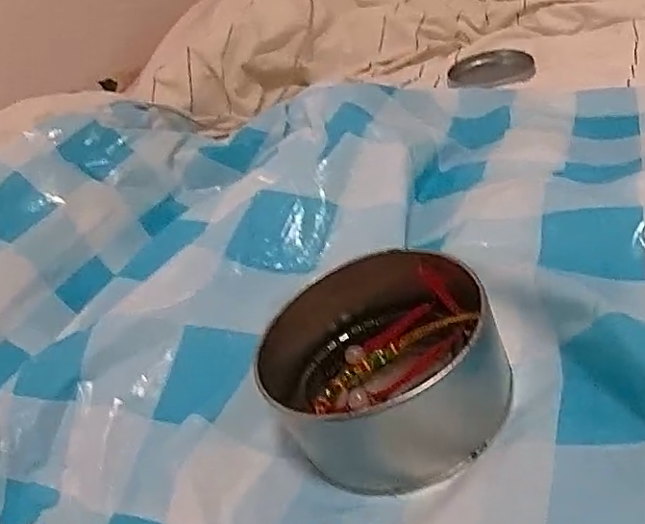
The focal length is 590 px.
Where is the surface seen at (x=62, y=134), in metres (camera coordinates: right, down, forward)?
(-0.244, -0.133, 0.518)

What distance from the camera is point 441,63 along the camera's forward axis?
28.72 inches

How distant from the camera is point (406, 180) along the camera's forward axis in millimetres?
366

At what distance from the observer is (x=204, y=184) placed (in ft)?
1.865

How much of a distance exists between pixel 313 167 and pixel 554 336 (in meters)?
0.205

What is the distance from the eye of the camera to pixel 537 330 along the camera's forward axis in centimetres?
24.5

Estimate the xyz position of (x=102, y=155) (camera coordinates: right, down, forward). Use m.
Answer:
(-0.203, -0.108, 0.523)

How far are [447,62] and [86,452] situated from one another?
0.631 m

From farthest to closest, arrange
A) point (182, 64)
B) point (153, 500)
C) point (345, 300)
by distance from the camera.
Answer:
point (182, 64) → point (345, 300) → point (153, 500)

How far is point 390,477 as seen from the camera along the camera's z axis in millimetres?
209

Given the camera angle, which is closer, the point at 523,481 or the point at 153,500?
the point at 523,481

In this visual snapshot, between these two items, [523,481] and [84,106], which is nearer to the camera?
[523,481]

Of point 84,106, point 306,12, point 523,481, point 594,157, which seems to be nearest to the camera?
point 523,481

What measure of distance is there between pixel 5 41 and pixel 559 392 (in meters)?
0.894

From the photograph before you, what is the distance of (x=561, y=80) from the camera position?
56.3cm

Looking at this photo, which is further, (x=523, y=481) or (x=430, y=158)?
(x=430, y=158)

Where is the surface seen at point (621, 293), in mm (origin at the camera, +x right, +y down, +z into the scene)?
(130, 8, 237)

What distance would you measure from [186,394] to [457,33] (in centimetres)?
68.6

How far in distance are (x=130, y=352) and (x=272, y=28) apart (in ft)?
1.972

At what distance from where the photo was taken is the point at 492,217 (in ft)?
1.075

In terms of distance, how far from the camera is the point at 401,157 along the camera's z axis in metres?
0.378

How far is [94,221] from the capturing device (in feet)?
1.604

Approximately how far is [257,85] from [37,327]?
1.550 ft
